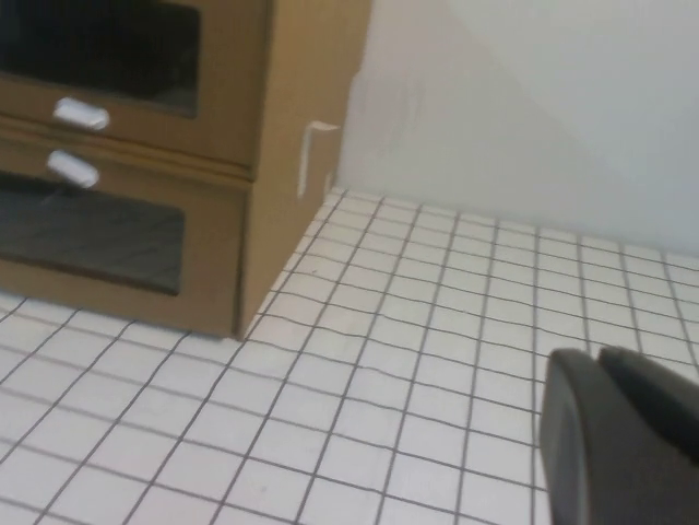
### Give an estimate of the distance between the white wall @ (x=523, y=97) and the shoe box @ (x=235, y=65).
0.401 meters

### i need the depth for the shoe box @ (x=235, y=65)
0.440 meters

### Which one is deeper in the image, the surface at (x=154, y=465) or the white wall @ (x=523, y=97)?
the white wall @ (x=523, y=97)

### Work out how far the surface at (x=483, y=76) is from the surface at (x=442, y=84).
0.045 meters

